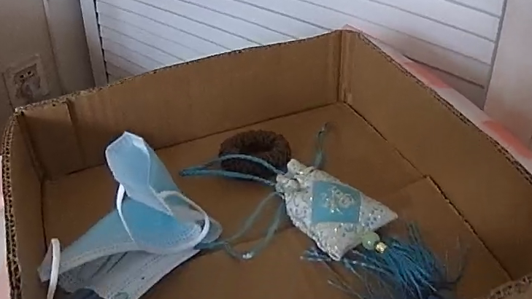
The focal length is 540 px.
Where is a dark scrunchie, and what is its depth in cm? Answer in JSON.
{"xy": [260, 144], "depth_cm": 37.3}
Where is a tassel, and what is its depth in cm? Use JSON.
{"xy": [394, 272], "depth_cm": 28.3}
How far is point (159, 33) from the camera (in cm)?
83.1
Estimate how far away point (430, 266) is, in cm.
29.0
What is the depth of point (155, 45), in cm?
85.4
